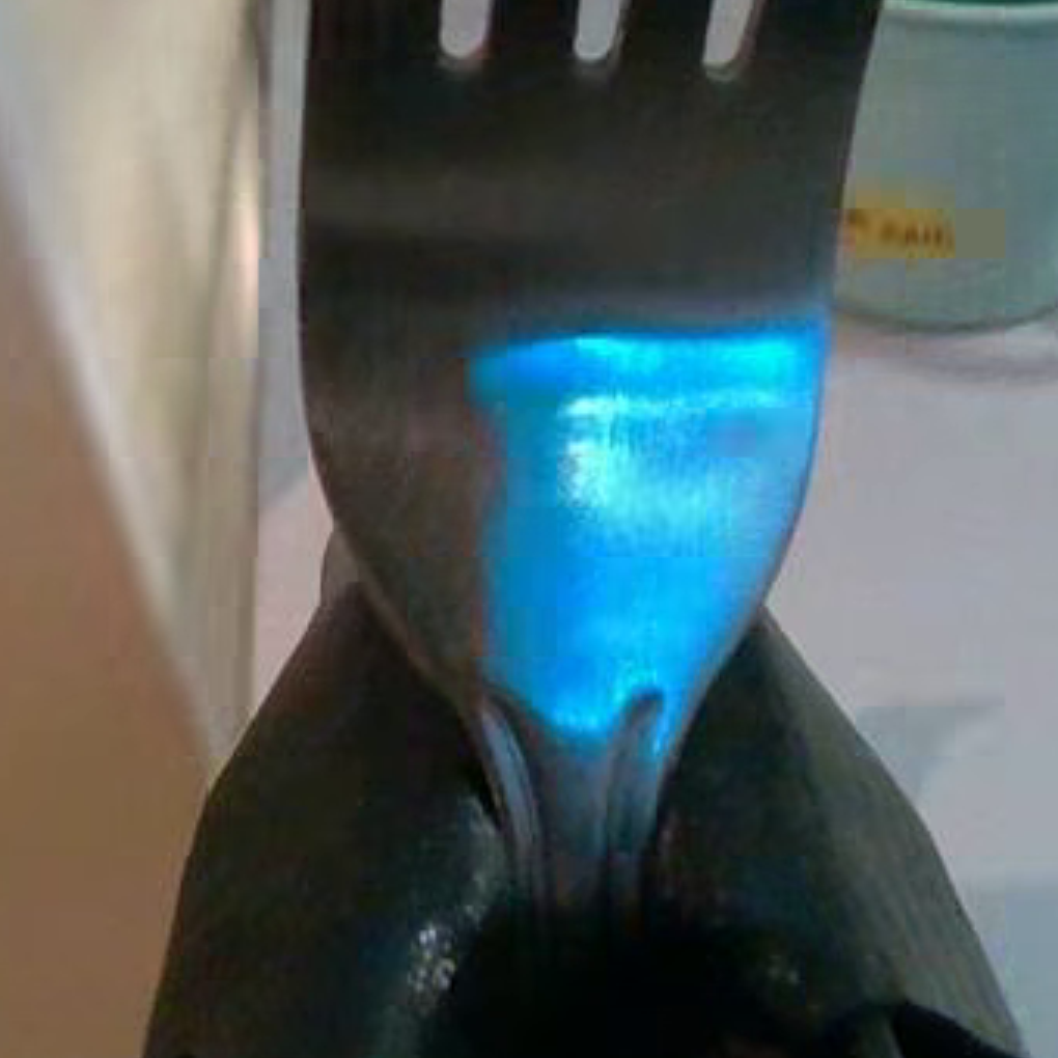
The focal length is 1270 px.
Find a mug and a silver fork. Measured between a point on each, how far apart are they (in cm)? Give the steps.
Mug: pixel (1025, 20), depth ≈ 24.9 cm
Silver fork: pixel (564, 253), depth ≈ 7.6 cm
Offset in the image plane ≈ 13.0 cm
Depth offset = 24.9 − 7.6 = 17.3 cm
Distance = √(offset in the image plane² + depth offset²) = √(13.0² + 17.3²) = 21.6 cm
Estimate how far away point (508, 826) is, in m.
0.062
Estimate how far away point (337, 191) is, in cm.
7.5
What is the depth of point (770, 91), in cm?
7.8
